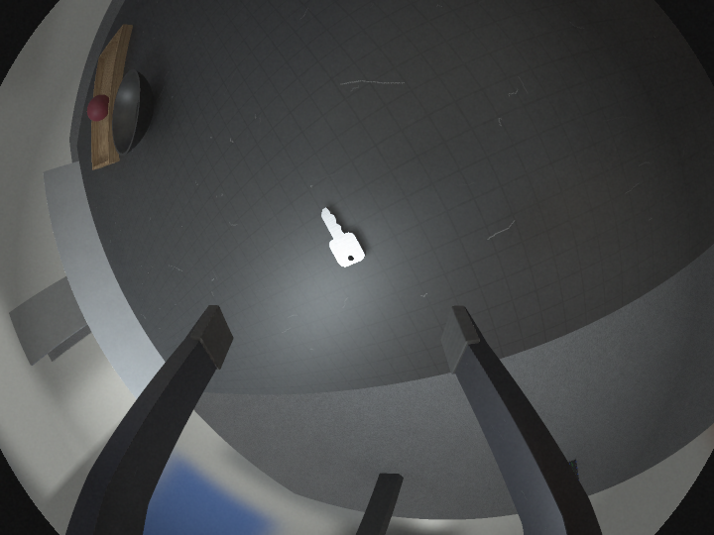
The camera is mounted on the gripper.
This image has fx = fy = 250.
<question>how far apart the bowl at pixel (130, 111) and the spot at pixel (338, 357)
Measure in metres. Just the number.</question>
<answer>0.363</answer>
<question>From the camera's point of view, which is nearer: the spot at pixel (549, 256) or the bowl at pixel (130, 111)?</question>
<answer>spot at pixel (549, 256)</answer>
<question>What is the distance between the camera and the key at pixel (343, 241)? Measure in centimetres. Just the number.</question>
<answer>14.7</answer>
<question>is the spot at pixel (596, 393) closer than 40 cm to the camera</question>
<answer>no</answer>
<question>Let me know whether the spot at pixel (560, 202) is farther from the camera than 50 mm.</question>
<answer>yes</answer>
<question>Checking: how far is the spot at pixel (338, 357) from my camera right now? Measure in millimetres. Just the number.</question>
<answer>195</answer>
